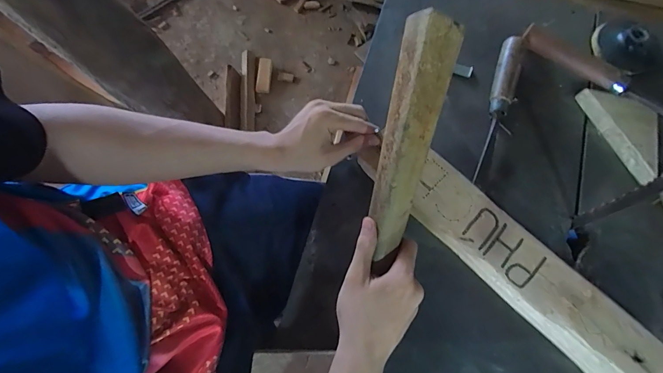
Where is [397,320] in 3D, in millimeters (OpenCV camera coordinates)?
(65, 132, 340)

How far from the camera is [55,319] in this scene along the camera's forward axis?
10.18 inches

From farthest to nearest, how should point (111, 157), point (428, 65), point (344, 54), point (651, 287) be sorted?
point (344, 54) → point (651, 287) → point (111, 157) → point (428, 65)

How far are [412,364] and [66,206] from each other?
1.354 ft

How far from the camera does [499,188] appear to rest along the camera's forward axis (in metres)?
0.454

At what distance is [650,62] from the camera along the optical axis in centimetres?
48.2

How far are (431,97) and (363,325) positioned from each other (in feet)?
0.767

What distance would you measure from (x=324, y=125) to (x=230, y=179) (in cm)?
16.2

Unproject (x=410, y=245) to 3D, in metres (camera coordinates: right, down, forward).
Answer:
(0.085, 0.064, 0.370)

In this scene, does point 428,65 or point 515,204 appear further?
point 515,204

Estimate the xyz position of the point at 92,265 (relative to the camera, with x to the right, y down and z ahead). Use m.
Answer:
(-0.238, 0.079, 0.348)

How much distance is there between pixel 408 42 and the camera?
350mm

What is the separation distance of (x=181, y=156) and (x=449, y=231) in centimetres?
32.5

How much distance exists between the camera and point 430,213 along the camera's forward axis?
0.414 m

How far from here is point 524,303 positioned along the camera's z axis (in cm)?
38.2

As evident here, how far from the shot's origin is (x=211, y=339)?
414 millimetres

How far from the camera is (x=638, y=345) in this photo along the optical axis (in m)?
0.360

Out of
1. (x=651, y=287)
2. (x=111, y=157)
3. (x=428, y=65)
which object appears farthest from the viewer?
(x=651, y=287)

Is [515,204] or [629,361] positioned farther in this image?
[515,204]

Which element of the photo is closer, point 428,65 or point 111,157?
point 428,65

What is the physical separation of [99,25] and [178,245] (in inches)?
24.51

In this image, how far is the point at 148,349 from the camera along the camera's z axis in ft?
1.228

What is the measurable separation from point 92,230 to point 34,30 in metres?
0.571
